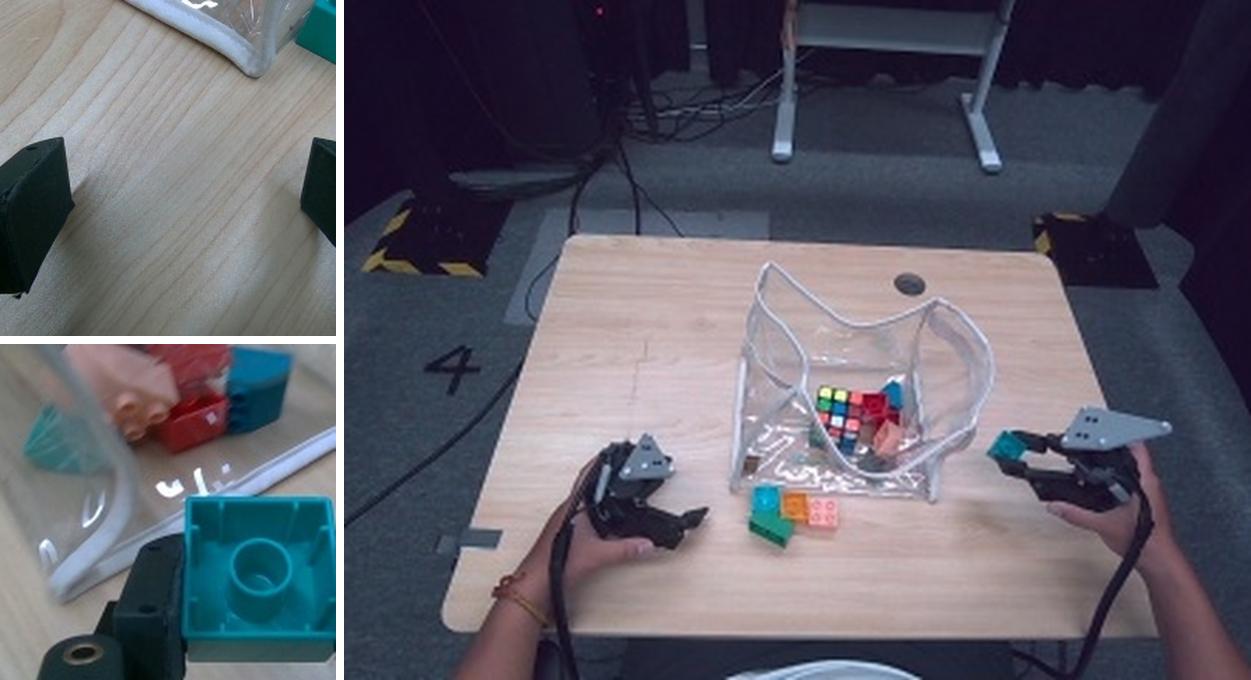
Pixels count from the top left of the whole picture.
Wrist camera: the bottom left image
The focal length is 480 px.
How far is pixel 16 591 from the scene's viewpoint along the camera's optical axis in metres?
0.191

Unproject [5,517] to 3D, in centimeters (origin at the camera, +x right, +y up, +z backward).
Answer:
(-6.9, -0.3, -21.4)

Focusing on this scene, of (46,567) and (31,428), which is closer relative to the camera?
(46,567)

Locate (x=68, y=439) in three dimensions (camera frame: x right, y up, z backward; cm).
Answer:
(-4.3, 3.2, -22.1)

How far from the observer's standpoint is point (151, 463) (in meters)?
0.235

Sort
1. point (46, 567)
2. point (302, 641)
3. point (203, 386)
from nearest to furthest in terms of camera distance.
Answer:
point (302, 641), point (46, 567), point (203, 386)

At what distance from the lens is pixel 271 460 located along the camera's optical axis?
0.779 feet

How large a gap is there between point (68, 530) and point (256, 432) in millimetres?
110

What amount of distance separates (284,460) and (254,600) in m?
0.155

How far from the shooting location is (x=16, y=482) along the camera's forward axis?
227 millimetres

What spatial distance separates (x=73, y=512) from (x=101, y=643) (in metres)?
0.150

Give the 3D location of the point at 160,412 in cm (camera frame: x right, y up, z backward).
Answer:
(-0.3, 4.3, -21.1)

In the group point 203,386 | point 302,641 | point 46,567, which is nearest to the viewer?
point 302,641

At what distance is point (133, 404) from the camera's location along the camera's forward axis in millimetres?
204

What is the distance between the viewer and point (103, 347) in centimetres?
19.3

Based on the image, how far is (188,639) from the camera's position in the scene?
8.5 cm

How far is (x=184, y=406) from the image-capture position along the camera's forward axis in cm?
22.8

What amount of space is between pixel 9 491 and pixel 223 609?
156 mm

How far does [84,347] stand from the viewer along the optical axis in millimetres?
191

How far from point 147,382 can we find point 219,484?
0.058 m

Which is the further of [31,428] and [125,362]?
[31,428]

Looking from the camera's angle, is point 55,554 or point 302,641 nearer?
point 302,641

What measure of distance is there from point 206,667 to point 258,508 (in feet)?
0.301
